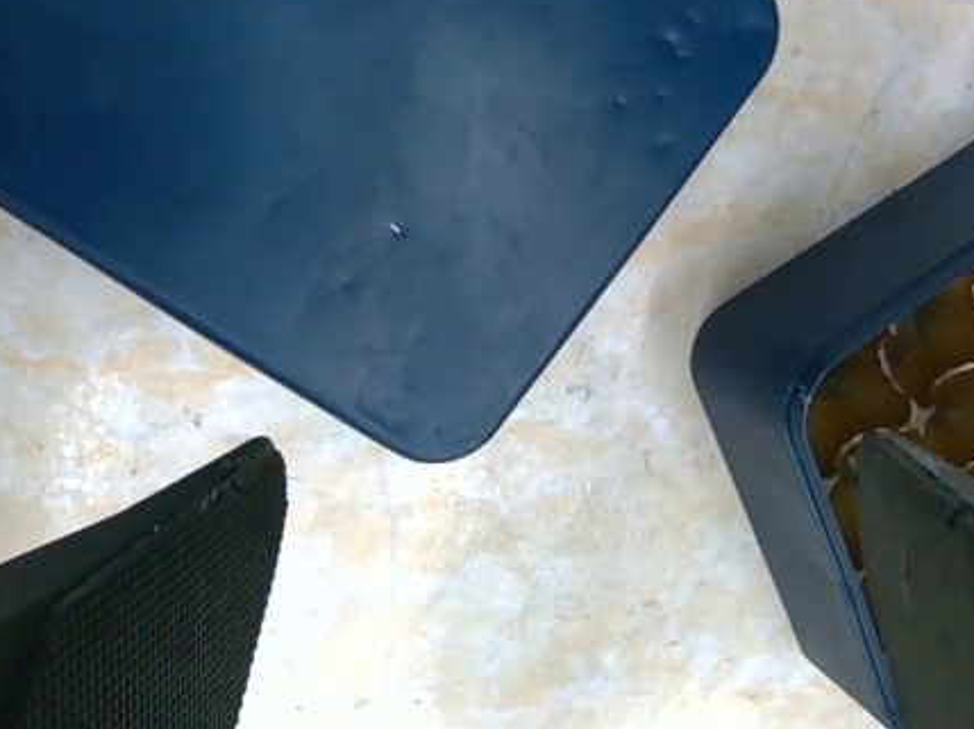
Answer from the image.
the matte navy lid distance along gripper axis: 142 mm.
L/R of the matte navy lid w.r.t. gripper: Left.
